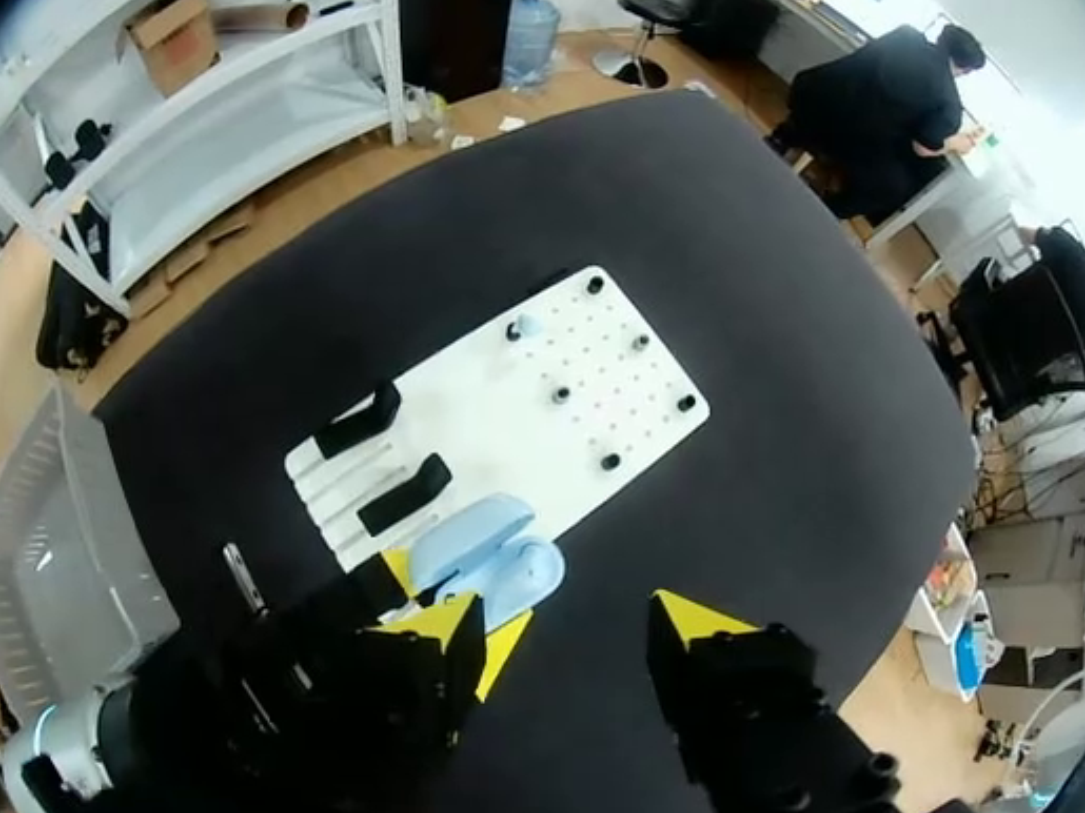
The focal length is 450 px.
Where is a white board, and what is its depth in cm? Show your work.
Position in the image: (477, 405)
Opposite edges: (442, 352), (557, 536)
Apparent size = √((557 − 442)² + (536 − 352)²) = 217 px
Actual size ≈ 15.8 cm
Depth = focal length × actual size / apparent size = 450 × 15.8 / 217 = 32.8 cm
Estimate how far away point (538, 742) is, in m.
0.272
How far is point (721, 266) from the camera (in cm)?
40.2
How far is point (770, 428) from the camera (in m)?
0.371
